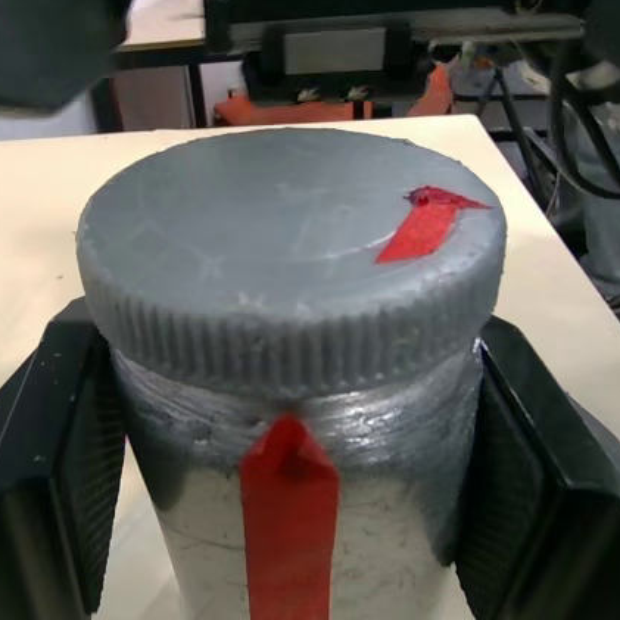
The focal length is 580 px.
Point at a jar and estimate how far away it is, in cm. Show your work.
Position in the image: (292, 533)
Opposite edges: (118, 374), (479, 374)
Size in the image = 479 - 118 = 361 px
Real size ~ 4.1 cm
Distance = focal length * real size / size in the image = 580 * 4.1 / 361 = 6.6 cm
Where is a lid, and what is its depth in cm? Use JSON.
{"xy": [286, 252], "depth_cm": 6.0}
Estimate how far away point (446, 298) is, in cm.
5.5
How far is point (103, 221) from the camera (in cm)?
6.8
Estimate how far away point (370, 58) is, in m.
0.118
